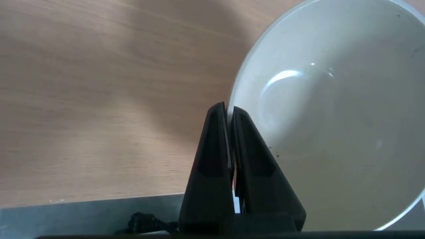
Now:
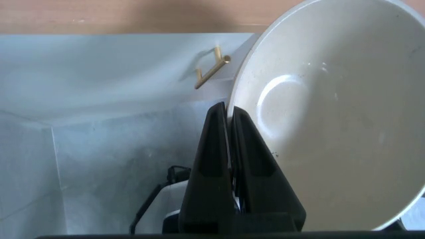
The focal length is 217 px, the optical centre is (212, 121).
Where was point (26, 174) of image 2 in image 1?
out of view
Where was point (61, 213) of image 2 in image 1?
out of view
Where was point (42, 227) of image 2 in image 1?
out of view
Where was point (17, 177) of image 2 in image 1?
out of view
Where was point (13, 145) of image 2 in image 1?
out of view
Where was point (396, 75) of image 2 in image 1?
out of view
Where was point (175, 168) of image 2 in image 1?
[137, 218]
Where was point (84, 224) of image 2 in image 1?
out of view
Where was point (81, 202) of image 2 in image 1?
out of view
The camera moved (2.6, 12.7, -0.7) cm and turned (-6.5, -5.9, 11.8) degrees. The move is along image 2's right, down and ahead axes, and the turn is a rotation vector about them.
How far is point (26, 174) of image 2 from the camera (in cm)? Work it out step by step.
Match in image 1: out of view, so can't triangulate
Depth ~ 54.3 cm
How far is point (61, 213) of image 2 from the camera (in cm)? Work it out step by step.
Match in image 1: out of view, so can't triangulate
Depth ~ 73.6 cm
